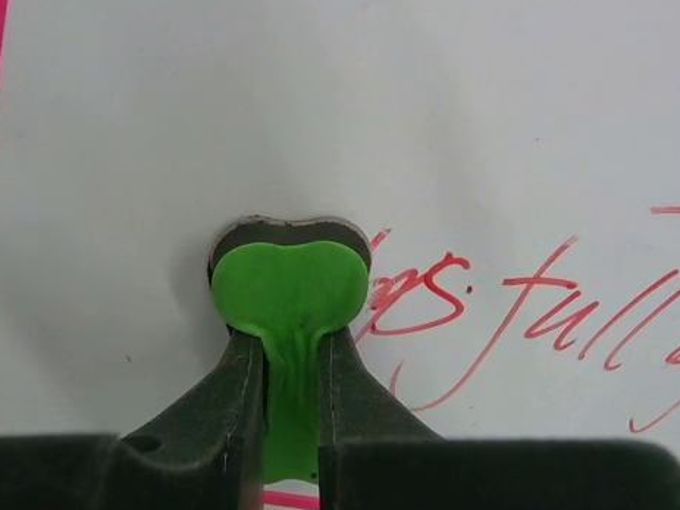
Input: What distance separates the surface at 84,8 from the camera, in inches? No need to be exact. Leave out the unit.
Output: 4
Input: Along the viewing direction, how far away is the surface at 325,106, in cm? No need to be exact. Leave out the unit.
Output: 13
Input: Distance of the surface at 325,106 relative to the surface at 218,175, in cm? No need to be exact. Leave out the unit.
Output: 3
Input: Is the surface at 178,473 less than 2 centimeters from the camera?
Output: nope
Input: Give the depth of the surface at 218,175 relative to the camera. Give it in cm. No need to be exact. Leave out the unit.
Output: 13
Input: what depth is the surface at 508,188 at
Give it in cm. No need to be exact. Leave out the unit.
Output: 15
